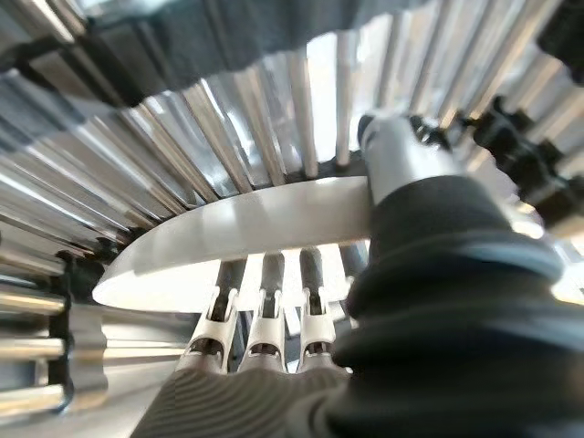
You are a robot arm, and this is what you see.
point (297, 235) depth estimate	9cm.
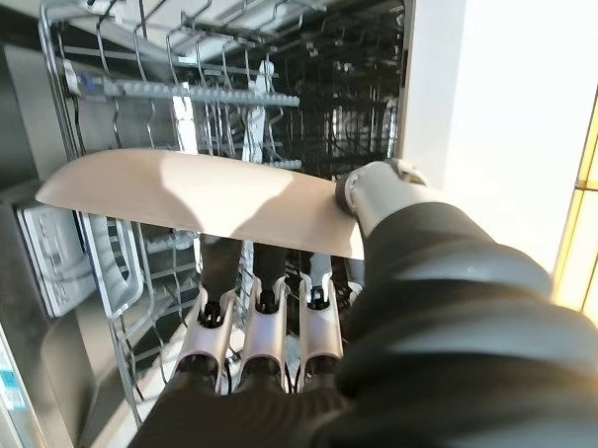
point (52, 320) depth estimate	29cm.
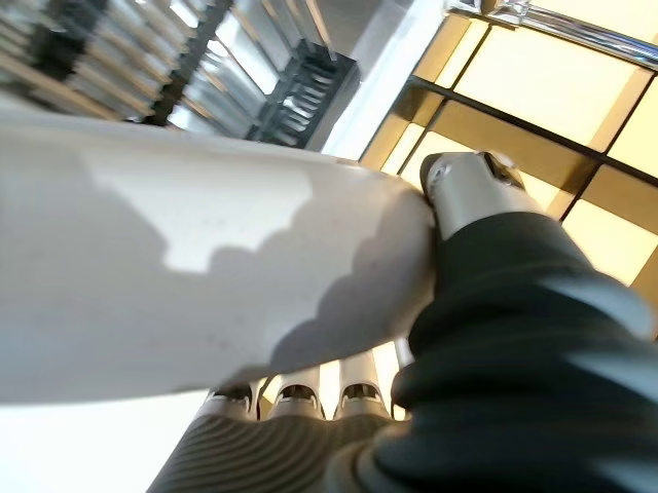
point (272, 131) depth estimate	38cm.
